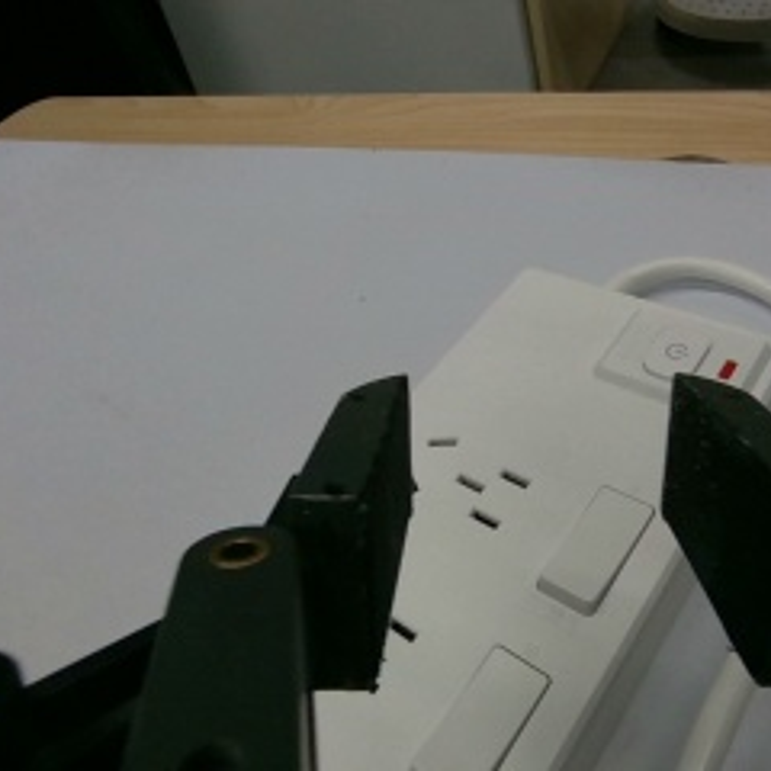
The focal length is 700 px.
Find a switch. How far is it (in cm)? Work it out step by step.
Position in the image: (583, 567)
Endpoints: (561, 603), (625, 495)
Span in pixels = sqrt((625 - 561)^2 + (603 - 495)^2) = 126 px
True span ≈ 2.9 cm
Depth = focal length * true span / span in pixels = 700 * 2.9 / 126 = 16.1 cm
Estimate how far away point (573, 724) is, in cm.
13.0
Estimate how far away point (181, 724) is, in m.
0.05
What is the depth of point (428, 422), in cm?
18.6
